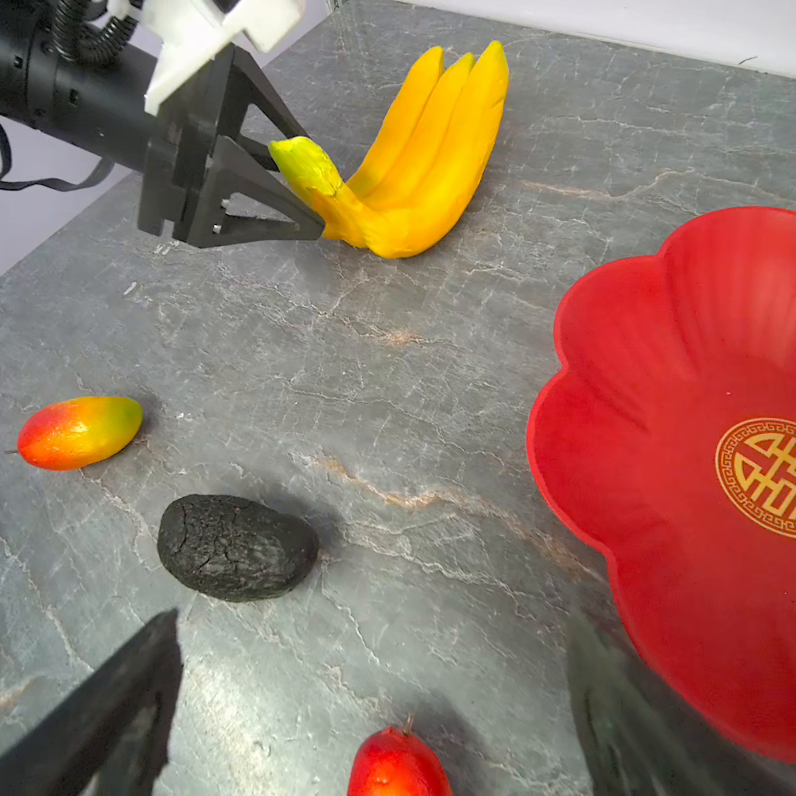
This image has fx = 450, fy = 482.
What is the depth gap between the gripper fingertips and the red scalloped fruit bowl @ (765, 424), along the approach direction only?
About 5.6 inches, forward only.
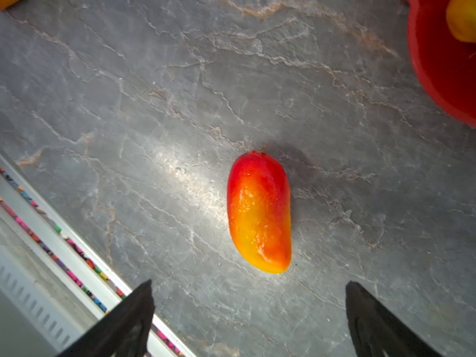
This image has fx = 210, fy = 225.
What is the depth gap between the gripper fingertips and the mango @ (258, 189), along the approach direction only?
About 2.2 inches, forward only.
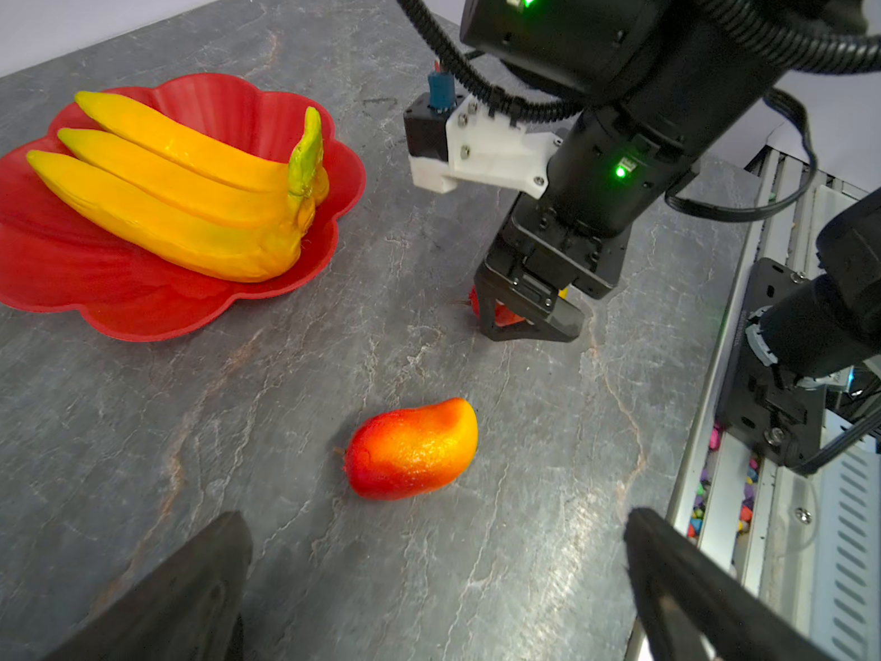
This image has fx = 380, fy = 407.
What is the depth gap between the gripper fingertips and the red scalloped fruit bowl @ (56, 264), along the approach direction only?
About 7.3 inches, forward only.
